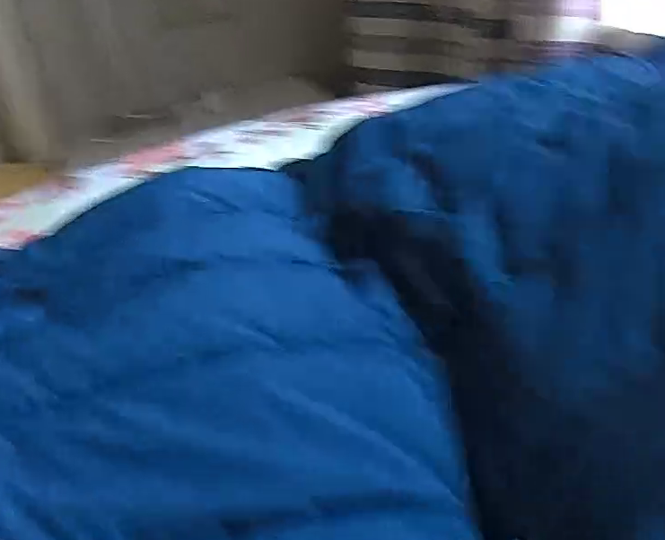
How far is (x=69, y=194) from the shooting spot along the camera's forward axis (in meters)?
0.40

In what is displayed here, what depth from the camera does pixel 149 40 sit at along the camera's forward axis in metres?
0.99

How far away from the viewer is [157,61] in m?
1.02

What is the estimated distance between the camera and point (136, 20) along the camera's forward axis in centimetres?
96.4

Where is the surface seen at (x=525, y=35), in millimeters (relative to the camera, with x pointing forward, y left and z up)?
(554, -215, 268)

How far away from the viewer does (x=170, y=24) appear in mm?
996

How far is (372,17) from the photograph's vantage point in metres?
0.86

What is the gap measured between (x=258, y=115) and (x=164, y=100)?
25.8 cm

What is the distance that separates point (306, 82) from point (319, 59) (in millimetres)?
105

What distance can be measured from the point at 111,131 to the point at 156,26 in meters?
0.23

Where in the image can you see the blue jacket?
(263, 383)

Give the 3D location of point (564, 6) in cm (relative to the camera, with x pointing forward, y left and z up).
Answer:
(49.6, -24.2, 28.4)

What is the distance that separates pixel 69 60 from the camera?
949 millimetres

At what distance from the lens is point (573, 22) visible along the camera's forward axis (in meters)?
0.50
